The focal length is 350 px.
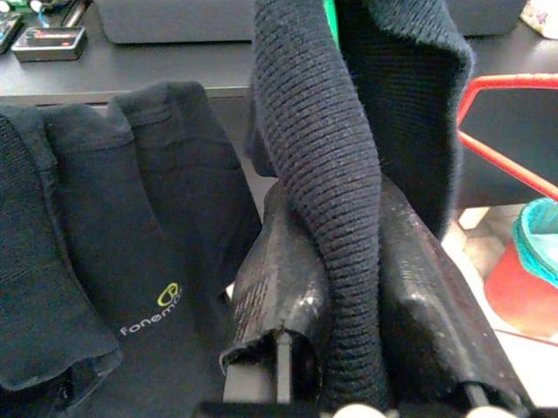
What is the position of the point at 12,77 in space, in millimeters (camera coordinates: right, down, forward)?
(-352, -169, 459)

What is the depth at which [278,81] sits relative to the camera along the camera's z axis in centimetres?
6.0

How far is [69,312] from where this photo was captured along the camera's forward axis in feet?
0.646

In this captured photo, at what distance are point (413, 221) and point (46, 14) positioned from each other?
72.6 centimetres

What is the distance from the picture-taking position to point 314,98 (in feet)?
0.191

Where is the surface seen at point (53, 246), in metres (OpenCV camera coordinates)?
(-0.124, 0.023, 0.190)

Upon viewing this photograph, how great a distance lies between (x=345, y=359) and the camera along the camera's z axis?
0.192ft

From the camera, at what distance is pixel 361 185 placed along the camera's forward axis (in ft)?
0.189

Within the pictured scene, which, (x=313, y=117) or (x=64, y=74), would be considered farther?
(x=64, y=74)

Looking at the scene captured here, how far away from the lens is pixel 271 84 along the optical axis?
0.201 feet

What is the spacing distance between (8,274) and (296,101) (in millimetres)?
189

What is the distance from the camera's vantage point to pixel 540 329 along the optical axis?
85.7cm

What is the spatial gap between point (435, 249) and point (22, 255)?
198 mm

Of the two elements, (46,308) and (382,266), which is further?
(46,308)

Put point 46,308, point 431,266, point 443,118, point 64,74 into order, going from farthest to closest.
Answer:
1. point 64,74
2. point 46,308
3. point 443,118
4. point 431,266

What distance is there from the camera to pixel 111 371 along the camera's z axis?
0.817 feet

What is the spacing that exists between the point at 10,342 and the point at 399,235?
21.3 cm

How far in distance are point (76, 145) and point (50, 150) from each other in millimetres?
14

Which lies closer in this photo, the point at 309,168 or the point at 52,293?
the point at 309,168

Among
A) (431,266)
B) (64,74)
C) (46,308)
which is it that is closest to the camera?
(431,266)

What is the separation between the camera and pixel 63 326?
0.196m

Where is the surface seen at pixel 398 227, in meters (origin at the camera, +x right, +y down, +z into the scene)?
(0.022, 0.004, 0.064)

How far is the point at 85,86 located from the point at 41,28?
6.40 inches
